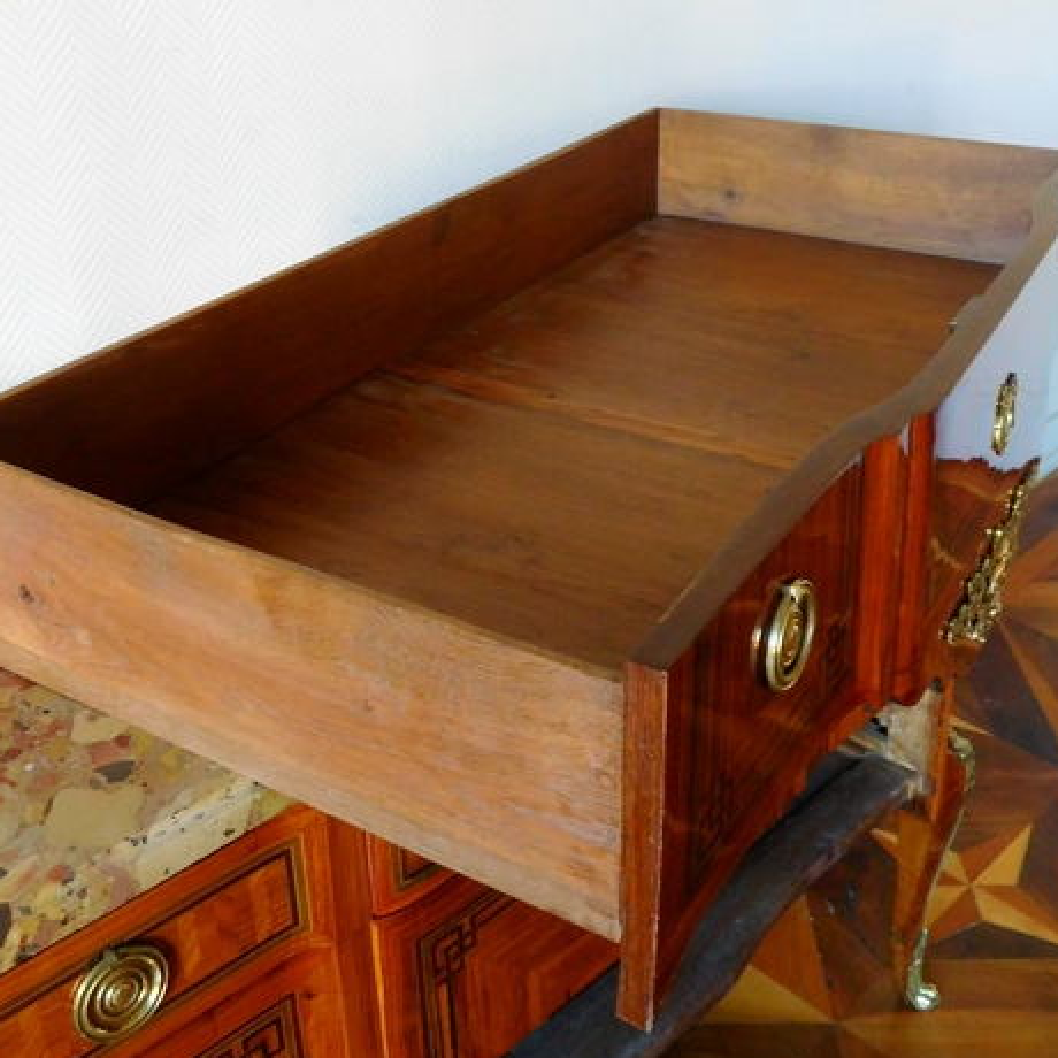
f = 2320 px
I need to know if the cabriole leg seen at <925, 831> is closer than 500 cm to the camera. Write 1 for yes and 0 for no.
1
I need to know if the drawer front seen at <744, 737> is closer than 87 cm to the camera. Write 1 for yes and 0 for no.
0
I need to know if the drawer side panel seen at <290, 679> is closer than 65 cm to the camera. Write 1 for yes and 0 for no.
0
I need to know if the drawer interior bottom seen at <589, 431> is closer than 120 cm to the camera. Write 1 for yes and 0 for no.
0
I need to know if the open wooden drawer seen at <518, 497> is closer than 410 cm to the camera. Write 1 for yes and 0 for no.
1
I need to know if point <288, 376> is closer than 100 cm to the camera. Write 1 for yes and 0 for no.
0
